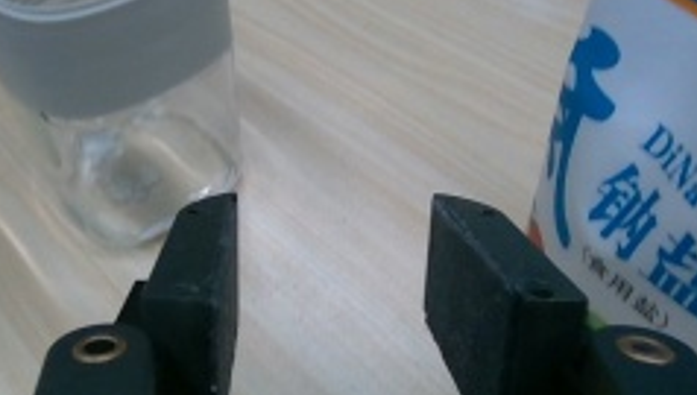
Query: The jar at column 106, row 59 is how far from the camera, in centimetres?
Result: 17.0
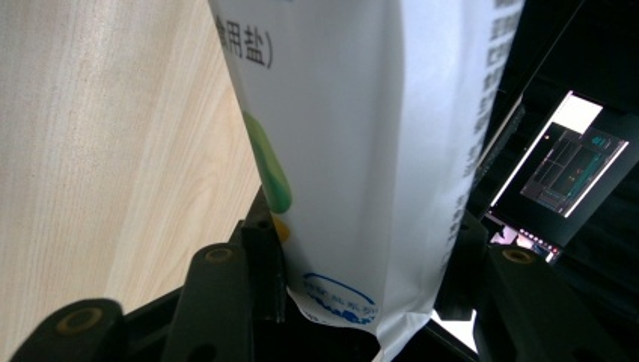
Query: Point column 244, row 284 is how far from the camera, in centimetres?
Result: 6.2
